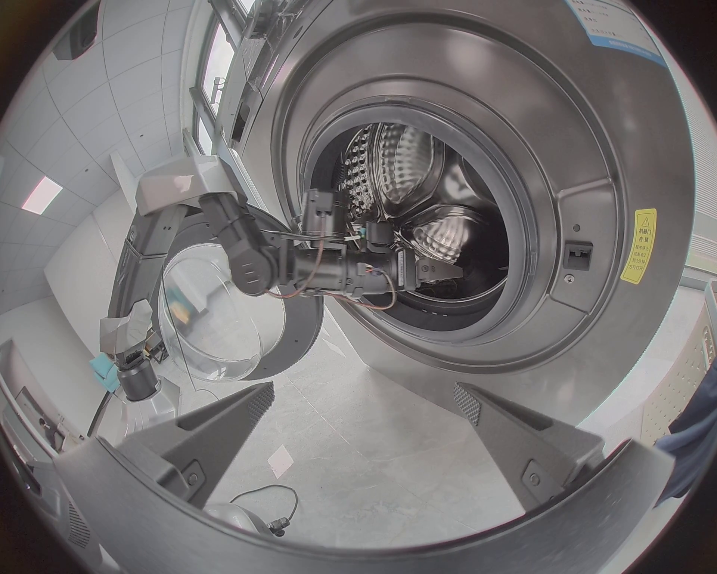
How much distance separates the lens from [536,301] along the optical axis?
138 mm

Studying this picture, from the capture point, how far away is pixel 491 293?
239 millimetres

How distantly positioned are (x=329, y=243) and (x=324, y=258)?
0.060ft

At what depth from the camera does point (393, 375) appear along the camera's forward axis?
0.534 metres

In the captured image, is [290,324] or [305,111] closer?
[305,111]

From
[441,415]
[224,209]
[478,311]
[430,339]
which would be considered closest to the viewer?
[224,209]

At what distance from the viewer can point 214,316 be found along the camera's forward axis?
35.7cm

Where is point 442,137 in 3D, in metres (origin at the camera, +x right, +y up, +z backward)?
(0.061, 0.108, -0.113)

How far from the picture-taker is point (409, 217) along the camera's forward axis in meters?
0.528

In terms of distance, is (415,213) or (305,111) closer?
(305,111)

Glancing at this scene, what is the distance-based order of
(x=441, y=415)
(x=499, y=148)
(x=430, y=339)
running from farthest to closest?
(x=441, y=415) > (x=430, y=339) > (x=499, y=148)

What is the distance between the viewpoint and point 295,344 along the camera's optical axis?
0.441m

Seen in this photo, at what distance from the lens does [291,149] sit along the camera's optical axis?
0.230m

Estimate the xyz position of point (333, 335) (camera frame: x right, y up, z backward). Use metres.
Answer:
(-0.119, -0.231, -0.890)

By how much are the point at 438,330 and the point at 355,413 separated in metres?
0.443

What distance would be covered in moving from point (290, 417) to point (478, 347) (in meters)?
0.679

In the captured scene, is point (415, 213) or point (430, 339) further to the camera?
point (415, 213)

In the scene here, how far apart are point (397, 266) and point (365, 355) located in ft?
1.426

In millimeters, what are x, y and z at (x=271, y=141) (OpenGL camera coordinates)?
(-131, 218, -234)

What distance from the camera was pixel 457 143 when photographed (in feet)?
0.358

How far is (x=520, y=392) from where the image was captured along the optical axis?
204 mm

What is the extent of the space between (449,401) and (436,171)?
1.752ft

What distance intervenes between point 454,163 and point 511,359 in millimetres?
378
